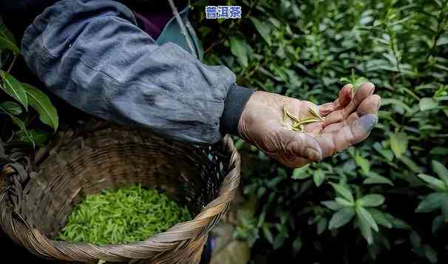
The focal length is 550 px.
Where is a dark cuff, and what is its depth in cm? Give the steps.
Pixel: (233, 109)
Opposite edges: (225, 134), (241, 86)
Apparent size = sqrt((241 - 225)**2 + (134 - 86)**2) = 51 px
Physical size ~ 7.0 cm
Depth = focal length * physical size / apparent size = 550 * 7.0 / 51 = 75.5 cm
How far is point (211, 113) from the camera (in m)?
0.74
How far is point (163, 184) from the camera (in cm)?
104.7
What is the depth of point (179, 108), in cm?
72.6
